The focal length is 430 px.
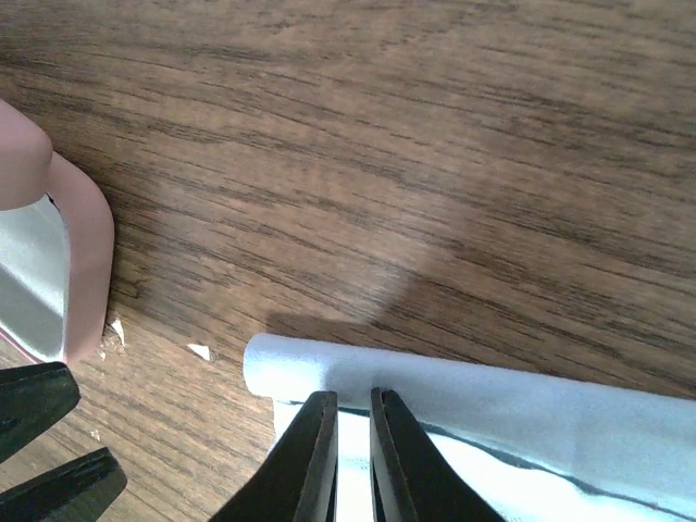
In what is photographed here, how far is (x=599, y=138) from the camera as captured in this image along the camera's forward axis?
6.7 centimetres

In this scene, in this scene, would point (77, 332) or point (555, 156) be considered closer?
point (555, 156)

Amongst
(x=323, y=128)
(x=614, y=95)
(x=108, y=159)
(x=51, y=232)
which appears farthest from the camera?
(x=51, y=232)

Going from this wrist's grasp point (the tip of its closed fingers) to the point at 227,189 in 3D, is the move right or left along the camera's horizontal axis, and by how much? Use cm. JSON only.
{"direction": "left", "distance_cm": 3.0}

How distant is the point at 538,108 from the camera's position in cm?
6.9

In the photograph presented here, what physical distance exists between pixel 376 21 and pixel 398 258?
0.147 feet

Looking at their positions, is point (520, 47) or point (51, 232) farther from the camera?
point (51, 232)

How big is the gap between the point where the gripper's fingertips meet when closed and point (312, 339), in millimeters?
21

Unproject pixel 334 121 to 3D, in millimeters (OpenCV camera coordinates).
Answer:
(-2, -28, 85)

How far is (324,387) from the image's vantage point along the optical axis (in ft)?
0.34

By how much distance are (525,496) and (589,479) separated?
0.01 m

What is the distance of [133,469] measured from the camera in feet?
0.56

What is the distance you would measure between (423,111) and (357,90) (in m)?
0.01

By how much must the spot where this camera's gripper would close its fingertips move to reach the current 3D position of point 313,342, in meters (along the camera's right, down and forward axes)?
(-0.010, -0.014, 0.010)

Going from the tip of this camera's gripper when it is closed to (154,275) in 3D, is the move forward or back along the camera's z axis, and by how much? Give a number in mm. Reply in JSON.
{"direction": "forward", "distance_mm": 30}

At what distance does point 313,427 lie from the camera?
7.4 centimetres

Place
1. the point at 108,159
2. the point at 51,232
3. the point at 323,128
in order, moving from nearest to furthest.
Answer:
the point at 323,128 → the point at 108,159 → the point at 51,232

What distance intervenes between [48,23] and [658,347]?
158 mm

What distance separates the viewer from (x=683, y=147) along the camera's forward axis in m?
0.06

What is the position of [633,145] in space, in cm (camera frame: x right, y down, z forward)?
(4.5, -1.8, 6.5)

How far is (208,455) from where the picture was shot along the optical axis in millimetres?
143

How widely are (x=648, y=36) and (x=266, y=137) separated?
0.227 feet

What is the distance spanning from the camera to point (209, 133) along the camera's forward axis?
10.0cm

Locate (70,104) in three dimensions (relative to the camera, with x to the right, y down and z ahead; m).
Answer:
(-0.077, -0.044, 0.118)

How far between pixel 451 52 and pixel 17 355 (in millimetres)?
210

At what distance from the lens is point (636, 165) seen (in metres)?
0.07

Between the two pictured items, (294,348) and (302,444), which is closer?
(302,444)
